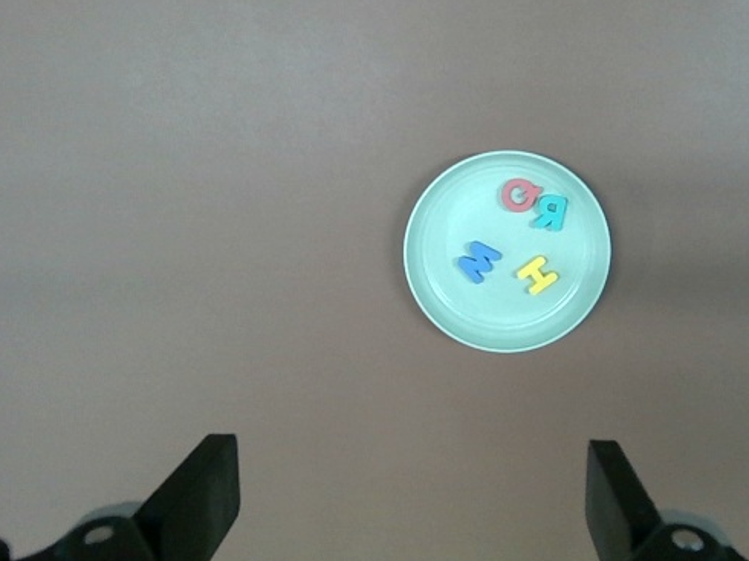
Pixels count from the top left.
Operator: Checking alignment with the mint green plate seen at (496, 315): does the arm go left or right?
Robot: right
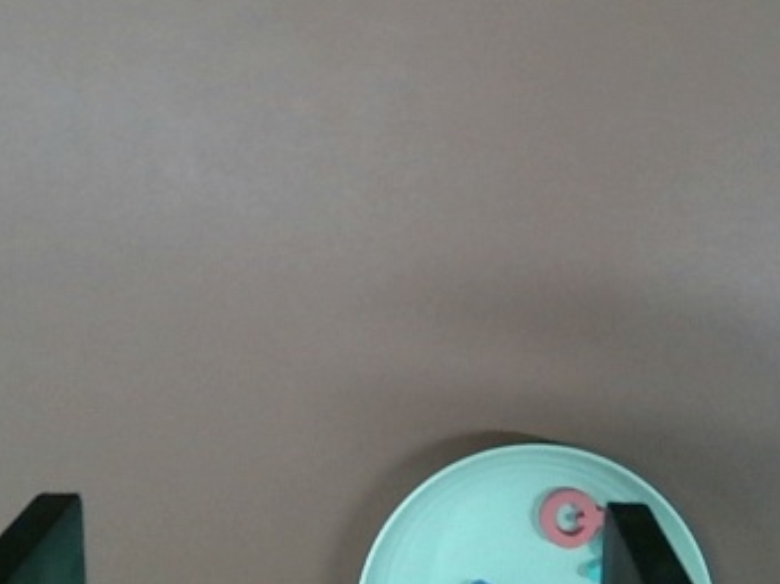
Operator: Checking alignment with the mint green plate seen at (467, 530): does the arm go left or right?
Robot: right
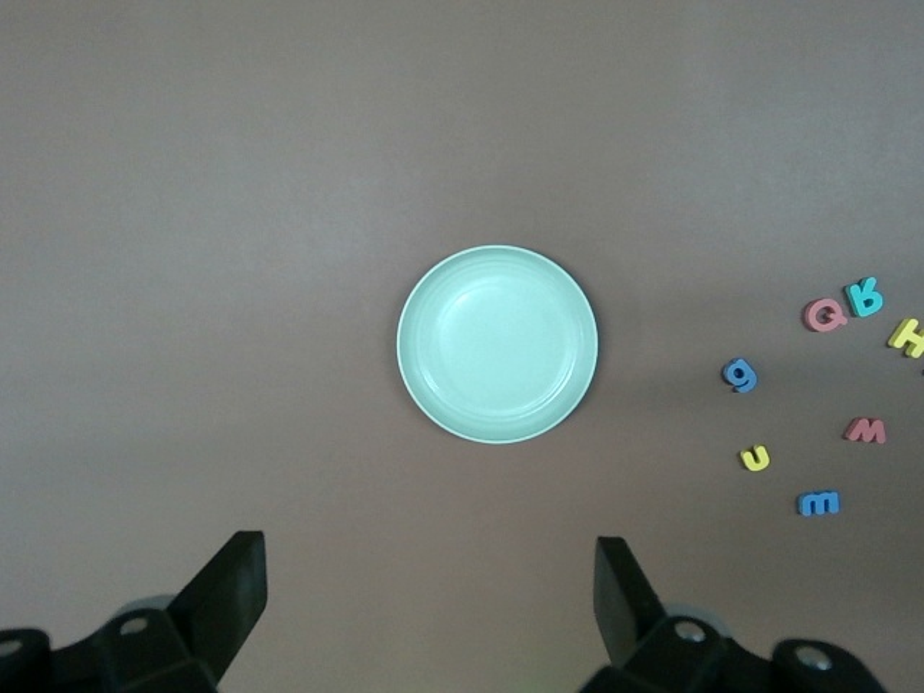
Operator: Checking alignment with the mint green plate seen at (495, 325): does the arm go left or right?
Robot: right
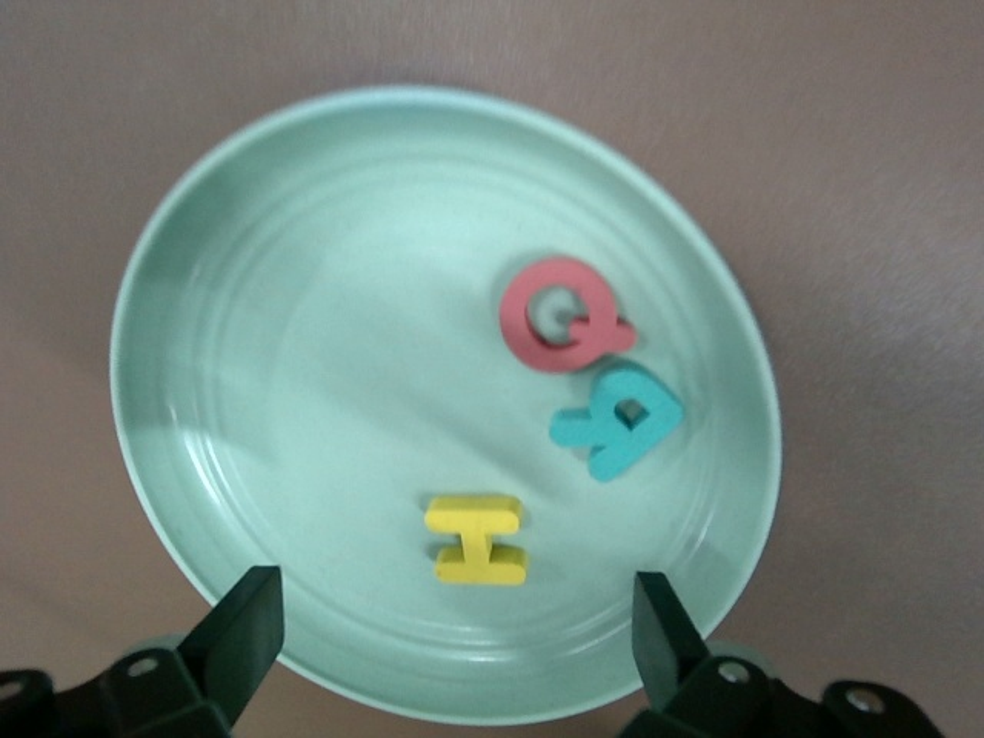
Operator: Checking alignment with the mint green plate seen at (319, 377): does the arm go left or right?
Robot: left
